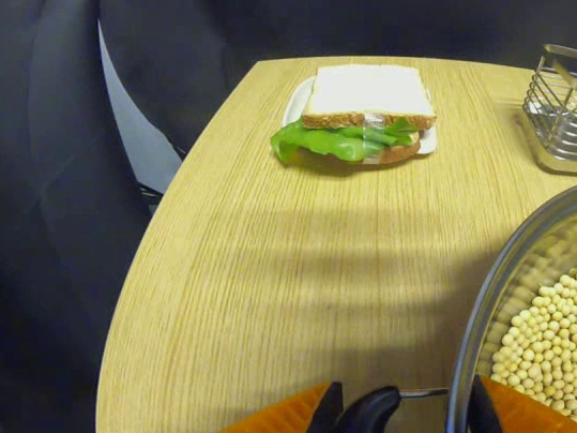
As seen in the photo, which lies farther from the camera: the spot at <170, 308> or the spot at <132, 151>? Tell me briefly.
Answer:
The spot at <132, 151> sits farther back.
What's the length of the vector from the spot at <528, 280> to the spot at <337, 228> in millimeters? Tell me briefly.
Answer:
About 132 mm, straight-line.
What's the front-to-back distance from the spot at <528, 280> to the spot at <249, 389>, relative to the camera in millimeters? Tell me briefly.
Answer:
It's 37 mm farther away.
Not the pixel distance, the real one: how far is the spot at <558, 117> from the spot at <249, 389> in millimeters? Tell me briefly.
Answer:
Estimated: 308 mm.
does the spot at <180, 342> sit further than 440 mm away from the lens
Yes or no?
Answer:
no
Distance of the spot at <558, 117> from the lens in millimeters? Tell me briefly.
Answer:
The camera is 195 mm from the spot at <558, 117>.
